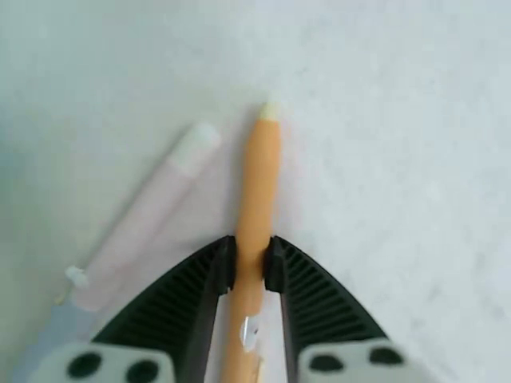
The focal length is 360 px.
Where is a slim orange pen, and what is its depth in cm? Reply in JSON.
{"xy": [260, 175], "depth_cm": 12.2}
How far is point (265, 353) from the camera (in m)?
0.138
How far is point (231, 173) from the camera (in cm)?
12.3
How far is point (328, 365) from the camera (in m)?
0.076
